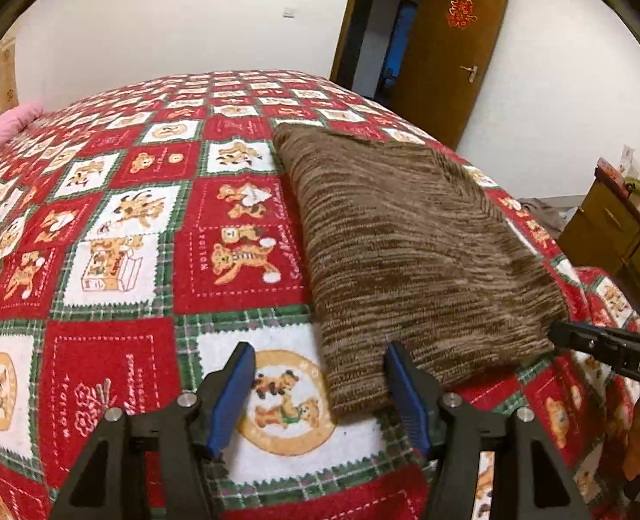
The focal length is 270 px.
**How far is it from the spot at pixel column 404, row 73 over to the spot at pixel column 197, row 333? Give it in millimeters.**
Around 3014 millimeters.

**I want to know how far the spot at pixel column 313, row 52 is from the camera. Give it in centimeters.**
I'd say 154.6 centimeters.

